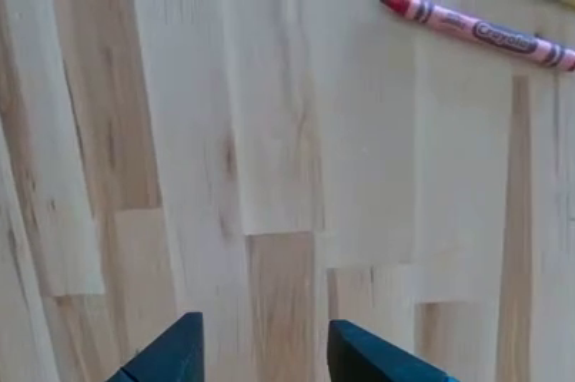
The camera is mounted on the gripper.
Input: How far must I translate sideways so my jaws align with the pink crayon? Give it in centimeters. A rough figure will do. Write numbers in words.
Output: eleven centimetres to the right
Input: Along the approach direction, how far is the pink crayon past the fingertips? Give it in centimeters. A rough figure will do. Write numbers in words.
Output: fourteen centimetres
